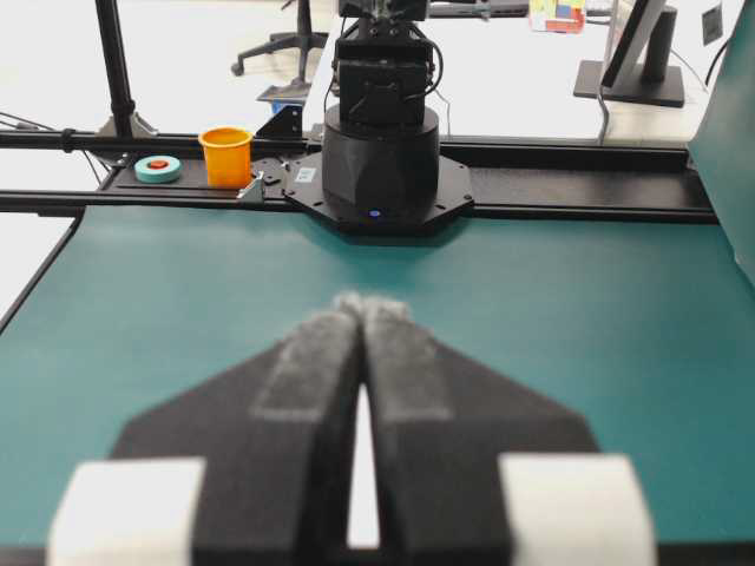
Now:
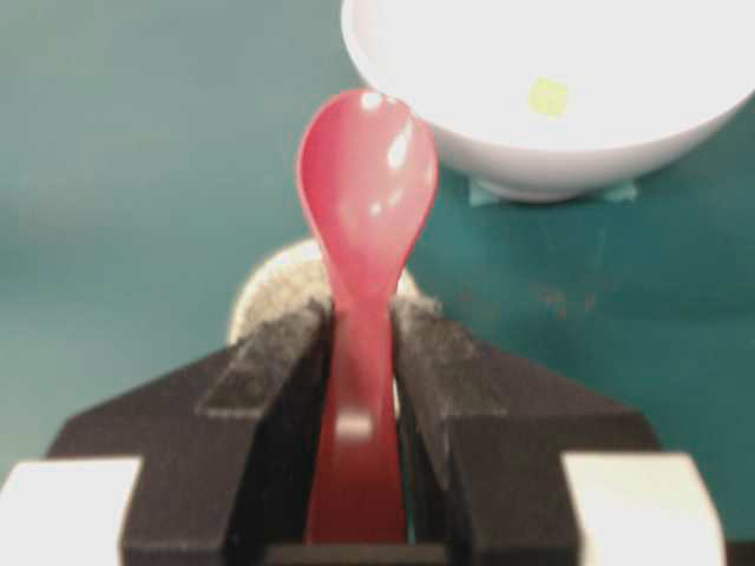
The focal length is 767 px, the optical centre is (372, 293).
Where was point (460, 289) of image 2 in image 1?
out of view
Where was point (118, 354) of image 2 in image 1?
out of view
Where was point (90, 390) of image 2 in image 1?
out of view
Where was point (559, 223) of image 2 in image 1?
out of view
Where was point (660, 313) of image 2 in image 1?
out of view
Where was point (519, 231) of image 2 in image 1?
out of view
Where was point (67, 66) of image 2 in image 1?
[66, 443]
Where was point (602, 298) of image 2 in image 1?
out of view
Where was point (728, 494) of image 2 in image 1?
out of view
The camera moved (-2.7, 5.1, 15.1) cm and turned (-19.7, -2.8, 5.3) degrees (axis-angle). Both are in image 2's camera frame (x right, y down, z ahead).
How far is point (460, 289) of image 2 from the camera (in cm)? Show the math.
Match in image 1: out of view, so can't triangulate
Estimated depth ≈ 28.4 cm
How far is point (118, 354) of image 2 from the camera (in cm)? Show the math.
Match in image 1: out of view, so can't triangulate
Estimated depth ≈ 27.7 cm
